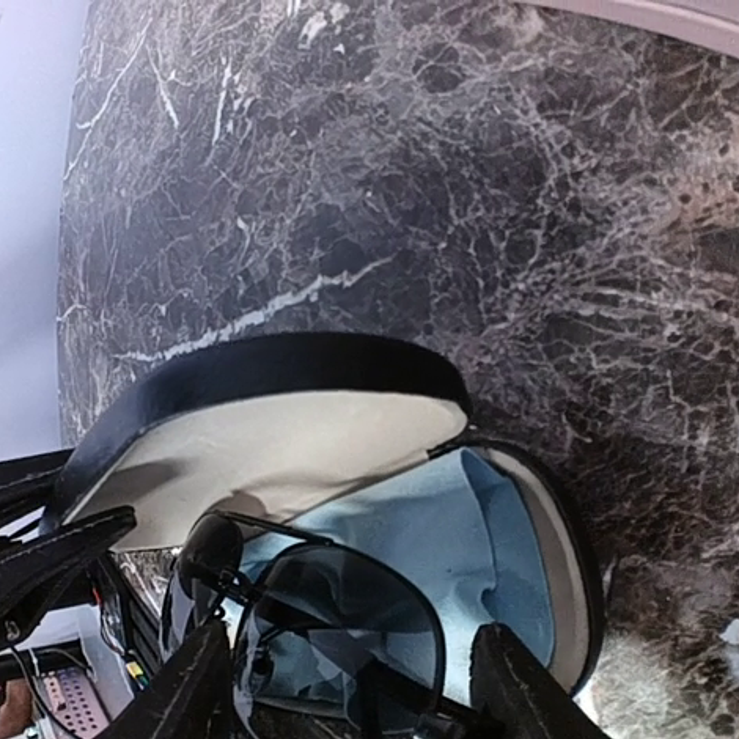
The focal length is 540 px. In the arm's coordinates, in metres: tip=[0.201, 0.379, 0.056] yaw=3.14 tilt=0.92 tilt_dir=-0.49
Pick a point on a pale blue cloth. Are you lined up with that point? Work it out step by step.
Pale blue cloth: pixel (448, 522)
Where the gripper would land, going straight down: (364, 645)
Gap right in the image ~ 0.000 m
Gap up in the image ~ 0.020 m
Image right, in the arm's axes = (cos(yaw), sin(yaw)) = (cos(3.14), sin(3.14)) = (-1.000, 0.002)
Image up, in the arm's axes = (-sin(yaw), cos(yaw)) = (-0.002, -1.000)
Move = gap right * image right + gap up * image up = 0.000 * (-1.000, 0.002) + 0.020 * (-0.002, -1.000) = (0.000, -0.020) m
New position = tip + move = (0.201, 0.379) + (0.000, -0.020) = (0.201, 0.359) m
Distance to move = sqrt(0.000**2 + (-0.020)**2) = 0.02000 m
Lined up (within 0.02 m)? 0.02000 >= 0.02, so no
